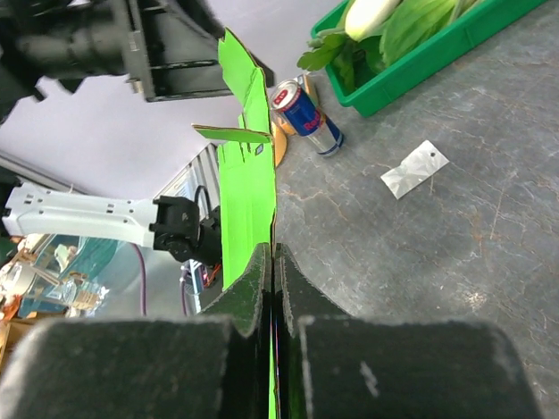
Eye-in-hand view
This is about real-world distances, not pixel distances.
The segment joining pixel 267,20 and pixel 341,348 has a length of 29.8 inches.
The 3D distance between pixel 373,138 and pixel 199,396 comes to 21.1 inches.
Pixel 373,138 is at a depth of 20.9 inches.
